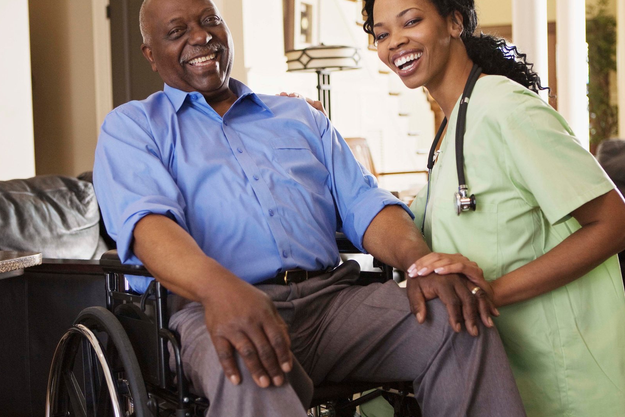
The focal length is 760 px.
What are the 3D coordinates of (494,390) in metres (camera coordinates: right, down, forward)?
(0.30, 0.30, 1.25)

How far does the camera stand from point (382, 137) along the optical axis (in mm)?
6707

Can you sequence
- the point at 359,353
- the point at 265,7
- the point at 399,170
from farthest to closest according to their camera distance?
1. the point at 399,170
2. the point at 265,7
3. the point at 359,353

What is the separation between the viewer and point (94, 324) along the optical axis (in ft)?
5.08

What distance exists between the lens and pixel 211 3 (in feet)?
5.64

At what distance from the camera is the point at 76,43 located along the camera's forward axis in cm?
571

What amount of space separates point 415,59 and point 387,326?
0.55m

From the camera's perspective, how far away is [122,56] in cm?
557

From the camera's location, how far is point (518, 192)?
4.54 ft

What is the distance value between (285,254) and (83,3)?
4.72 meters

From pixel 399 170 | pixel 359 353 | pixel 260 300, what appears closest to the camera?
pixel 260 300

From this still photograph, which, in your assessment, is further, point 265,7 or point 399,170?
point 399,170

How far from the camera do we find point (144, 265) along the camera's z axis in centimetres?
139

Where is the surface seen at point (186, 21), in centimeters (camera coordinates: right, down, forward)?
(-28, -41, 167)

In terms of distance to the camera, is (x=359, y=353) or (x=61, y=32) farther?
(x=61, y=32)

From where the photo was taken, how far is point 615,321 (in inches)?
54.3

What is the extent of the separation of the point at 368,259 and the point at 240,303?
2.08 meters

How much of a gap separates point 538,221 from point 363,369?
0.43 metres

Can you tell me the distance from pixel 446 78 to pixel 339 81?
4658 mm

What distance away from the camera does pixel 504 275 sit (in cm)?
135

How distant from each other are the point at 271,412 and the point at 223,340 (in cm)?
13

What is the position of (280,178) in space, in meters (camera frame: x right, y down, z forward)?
(-0.07, -0.06, 1.61)

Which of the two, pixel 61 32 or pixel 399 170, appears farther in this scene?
pixel 399 170
